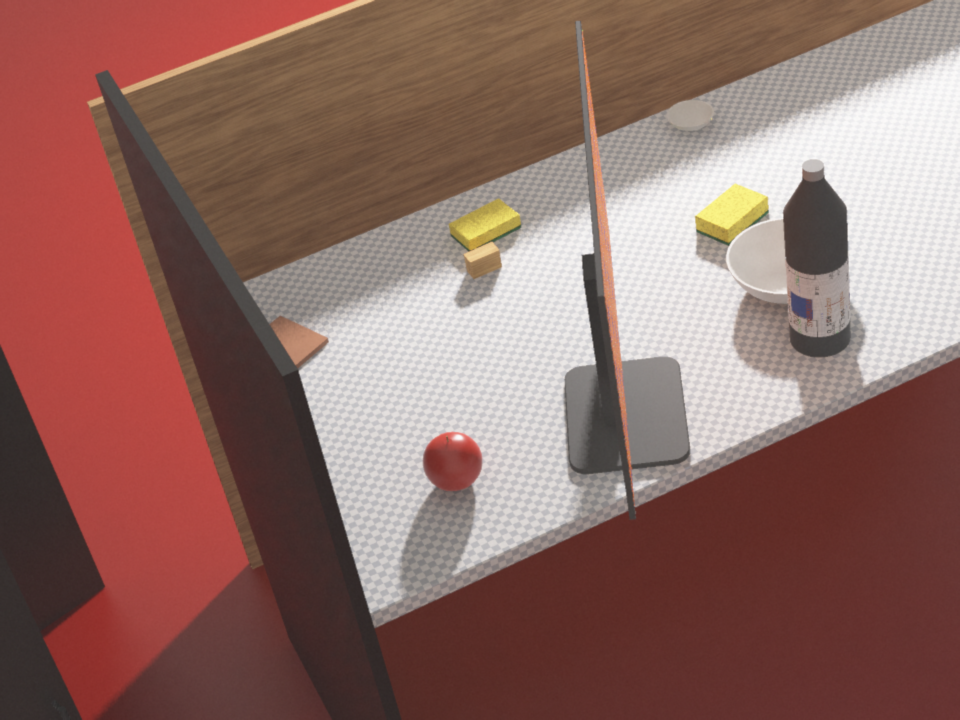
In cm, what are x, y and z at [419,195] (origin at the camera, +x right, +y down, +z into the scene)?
(-11.0, -29.9, 334.1)

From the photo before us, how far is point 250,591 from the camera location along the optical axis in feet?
11.95

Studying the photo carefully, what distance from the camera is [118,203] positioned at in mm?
4730

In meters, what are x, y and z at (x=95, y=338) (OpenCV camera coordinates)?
(-0.906, -0.051, 4.325)

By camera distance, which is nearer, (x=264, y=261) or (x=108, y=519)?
(x=264, y=261)

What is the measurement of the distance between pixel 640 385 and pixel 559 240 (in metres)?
0.39

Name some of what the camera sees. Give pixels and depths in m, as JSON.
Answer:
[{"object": "block", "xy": [483, 260], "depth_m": 2.902}, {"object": "monitor", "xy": [642, 377], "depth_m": 2.668}]

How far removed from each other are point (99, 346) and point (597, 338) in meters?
2.09

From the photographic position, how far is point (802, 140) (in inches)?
120.32

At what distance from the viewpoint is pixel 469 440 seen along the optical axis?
254.1 centimetres

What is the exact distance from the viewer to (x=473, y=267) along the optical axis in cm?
290.0

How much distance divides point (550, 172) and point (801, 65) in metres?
0.50

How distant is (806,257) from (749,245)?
0.28 meters

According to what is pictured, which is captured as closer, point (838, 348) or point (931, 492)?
point (838, 348)

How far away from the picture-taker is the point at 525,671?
3.38 metres

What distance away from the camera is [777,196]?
295.4 cm

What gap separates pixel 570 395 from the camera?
266.3 centimetres

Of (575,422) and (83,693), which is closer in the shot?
(575,422)
